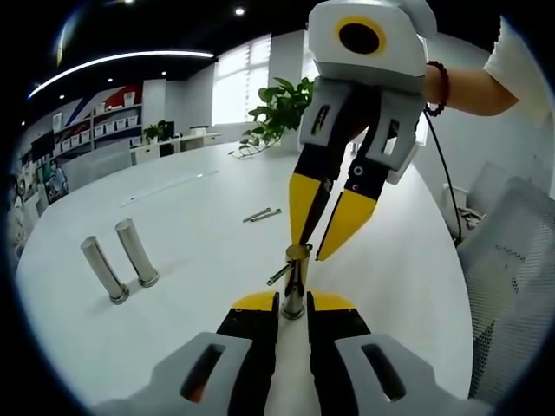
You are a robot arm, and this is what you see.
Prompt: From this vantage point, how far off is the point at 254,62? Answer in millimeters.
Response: 2515 mm

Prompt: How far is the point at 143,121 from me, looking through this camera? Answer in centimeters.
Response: 322.1 cm

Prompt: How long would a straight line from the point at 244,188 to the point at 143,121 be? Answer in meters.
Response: 5.240 m

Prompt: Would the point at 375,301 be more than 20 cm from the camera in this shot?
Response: nope

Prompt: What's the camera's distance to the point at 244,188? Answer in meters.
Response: 0.367 m

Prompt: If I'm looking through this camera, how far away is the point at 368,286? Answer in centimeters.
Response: 15.1 cm

